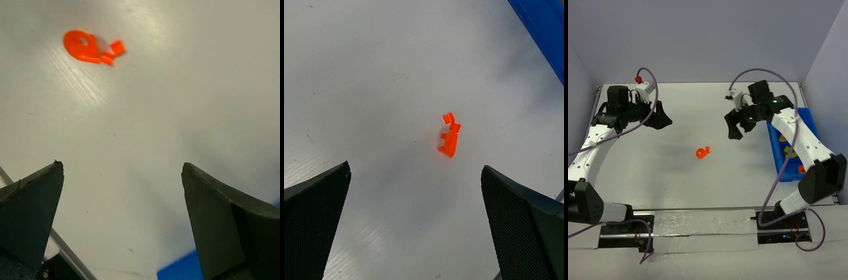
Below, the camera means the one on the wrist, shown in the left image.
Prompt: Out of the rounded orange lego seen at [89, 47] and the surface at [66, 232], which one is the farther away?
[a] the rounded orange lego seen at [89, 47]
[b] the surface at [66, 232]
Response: b

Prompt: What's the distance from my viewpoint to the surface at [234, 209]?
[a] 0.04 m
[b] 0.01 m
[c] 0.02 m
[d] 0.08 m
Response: d

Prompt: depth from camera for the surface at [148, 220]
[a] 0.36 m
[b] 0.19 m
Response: a

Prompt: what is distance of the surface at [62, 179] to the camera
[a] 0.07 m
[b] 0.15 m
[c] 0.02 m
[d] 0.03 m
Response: b

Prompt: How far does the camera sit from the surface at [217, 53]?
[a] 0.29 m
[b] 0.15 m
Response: a

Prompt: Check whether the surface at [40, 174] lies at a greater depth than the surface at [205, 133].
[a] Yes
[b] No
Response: b

